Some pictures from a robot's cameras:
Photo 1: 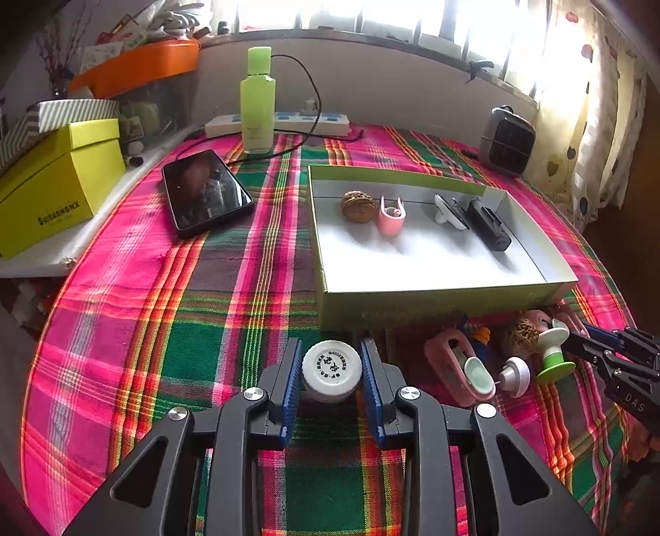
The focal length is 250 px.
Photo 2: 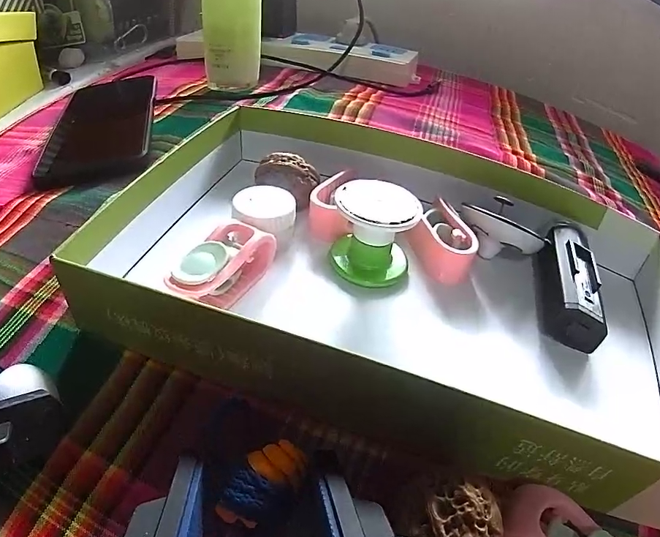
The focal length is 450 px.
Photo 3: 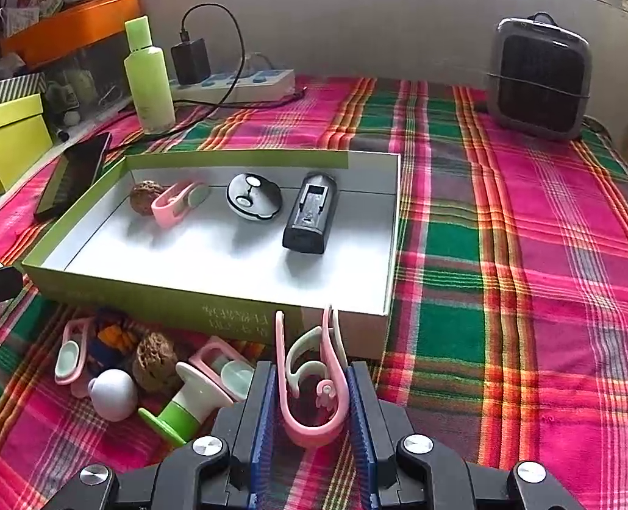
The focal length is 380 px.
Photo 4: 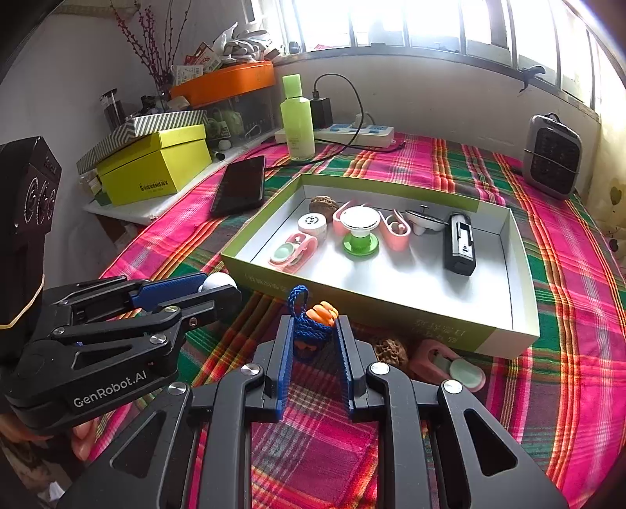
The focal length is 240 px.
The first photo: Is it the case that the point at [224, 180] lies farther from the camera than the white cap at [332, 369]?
Yes

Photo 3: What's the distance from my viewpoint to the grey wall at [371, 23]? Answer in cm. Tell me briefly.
It's about 53.3cm away.

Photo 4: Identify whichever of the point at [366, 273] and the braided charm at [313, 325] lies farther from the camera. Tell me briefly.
It's the point at [366, 273].

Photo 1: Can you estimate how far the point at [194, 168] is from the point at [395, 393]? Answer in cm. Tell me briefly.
The distance is about 30.0cm.

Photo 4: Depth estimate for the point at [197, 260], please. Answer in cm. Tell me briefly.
The point at [197, 260] sits about 24.4cm away.

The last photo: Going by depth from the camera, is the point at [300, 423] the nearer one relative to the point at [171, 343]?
No

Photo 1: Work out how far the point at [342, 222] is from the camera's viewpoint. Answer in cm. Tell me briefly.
I'd estimate 21.4cm.

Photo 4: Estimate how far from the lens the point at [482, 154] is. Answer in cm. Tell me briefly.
36.4cm.

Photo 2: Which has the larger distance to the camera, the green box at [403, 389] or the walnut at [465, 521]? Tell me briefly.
The green box is farther.

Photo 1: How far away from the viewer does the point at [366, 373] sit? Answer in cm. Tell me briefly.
Roughly 9.9cm.

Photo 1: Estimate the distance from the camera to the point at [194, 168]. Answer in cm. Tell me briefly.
The camera is 24.7cm from the point at [194, 168].

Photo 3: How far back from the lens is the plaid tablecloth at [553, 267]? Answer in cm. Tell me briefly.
21.6cm.

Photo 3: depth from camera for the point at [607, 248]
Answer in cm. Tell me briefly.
Close to 22.5cm.

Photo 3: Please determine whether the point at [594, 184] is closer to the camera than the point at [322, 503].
No

